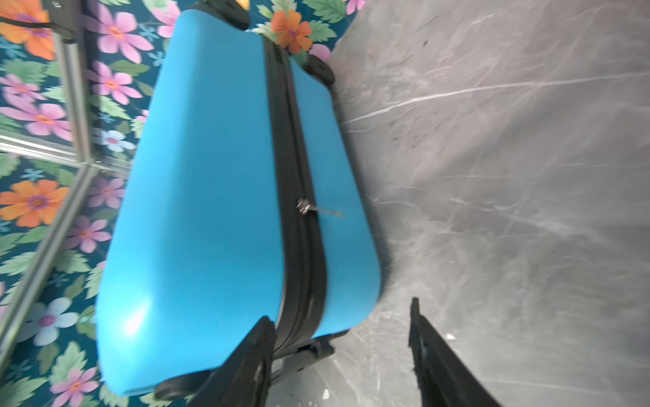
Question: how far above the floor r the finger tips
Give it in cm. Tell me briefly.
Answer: The tips are 13 centimeters up.

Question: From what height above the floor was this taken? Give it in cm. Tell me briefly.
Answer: It's 19 centimeters up.

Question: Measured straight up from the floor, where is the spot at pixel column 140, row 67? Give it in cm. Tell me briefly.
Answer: It's 29 centimeters up.

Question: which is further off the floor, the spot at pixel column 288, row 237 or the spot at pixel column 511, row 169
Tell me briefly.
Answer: It's the spot at pixel column 288, row 237.

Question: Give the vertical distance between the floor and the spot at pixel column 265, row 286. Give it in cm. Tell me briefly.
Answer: It's 13 centimeters up.

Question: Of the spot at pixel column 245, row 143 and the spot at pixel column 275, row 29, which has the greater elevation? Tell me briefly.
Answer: The spot at pixel column 245, row 143 is higher.

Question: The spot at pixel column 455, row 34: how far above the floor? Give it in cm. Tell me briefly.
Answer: It's 0 centimeters up.

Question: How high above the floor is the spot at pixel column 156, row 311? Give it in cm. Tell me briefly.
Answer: Its height is 18 centimeters.

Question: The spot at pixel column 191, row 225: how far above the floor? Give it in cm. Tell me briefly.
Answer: Its height is 18 centimeters.

